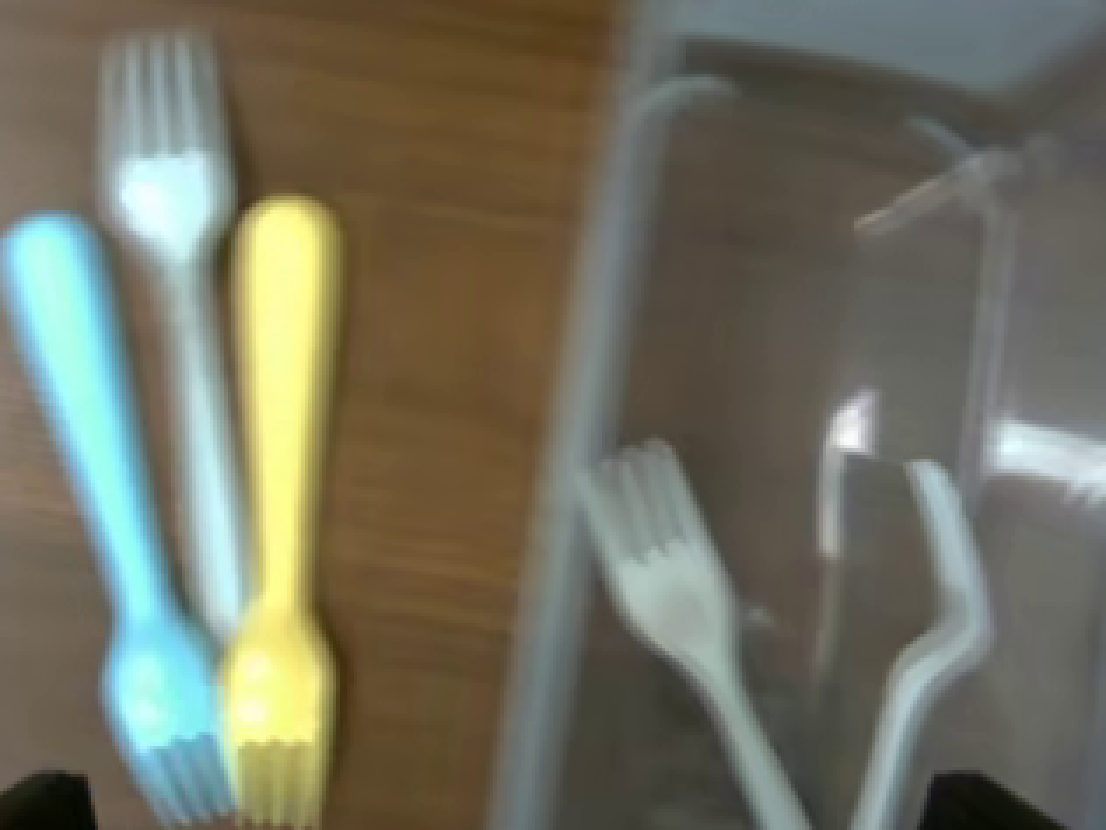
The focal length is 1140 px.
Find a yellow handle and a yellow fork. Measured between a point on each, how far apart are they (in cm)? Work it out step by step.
Yellow handle: pixel (288, 232), depth ≈ 28.8 cm
Yellow fork: pixel (281, 677), depth ≈ 28.4 cm
Offset across the image ≈ 11.2 cm
Depth offset = 28.8 - 28.4 = 0.4 cm
Straight-line distance = √(offset across the image² + depth offset²) = √(11.2² + 0.4²) = 11.2 cm
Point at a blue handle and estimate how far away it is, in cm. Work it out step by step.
Pixel: (64, 309)
Edge pixels: (38, 214), (147, 616)
Size in the image = √((147 - 38)² + (616 - 214)²) = 417 px
Actual size ≈ 10.5 cm
Distance from the camera = focal length × actual size / size in the image = 1140 × 10.5 / 417 = 28.7 cm
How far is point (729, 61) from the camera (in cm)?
29.9
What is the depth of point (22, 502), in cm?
28.9
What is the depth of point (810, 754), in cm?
30.2
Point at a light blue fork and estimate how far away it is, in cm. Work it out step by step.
Pixel: (155, 684)
Edge pixels: (44, 216), (192, 826)
Size in the image = √((192 - 44)² + (826 - 216)²) = 628 px
Actual size ≈ 15.9 cm
Distance from the camera = focal length × actual size / size in the image = 1140 × 15.9 / 628 = 28.9 cm
